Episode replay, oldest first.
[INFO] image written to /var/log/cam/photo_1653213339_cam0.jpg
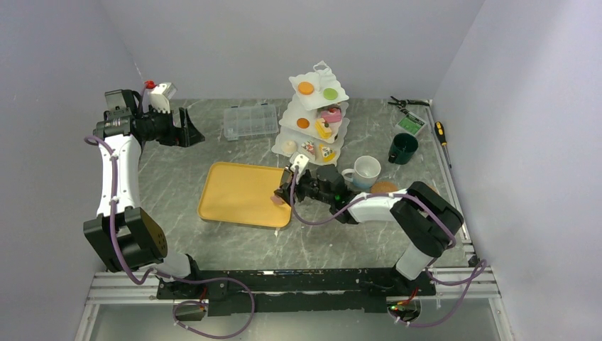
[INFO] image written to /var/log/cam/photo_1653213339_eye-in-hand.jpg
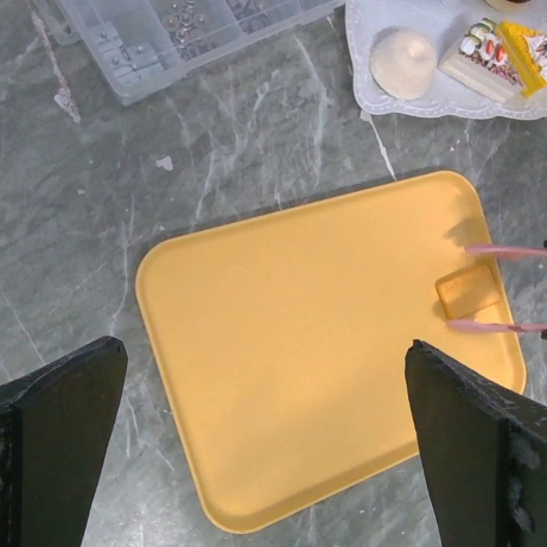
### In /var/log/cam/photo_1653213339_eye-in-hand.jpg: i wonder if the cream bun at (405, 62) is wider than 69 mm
No

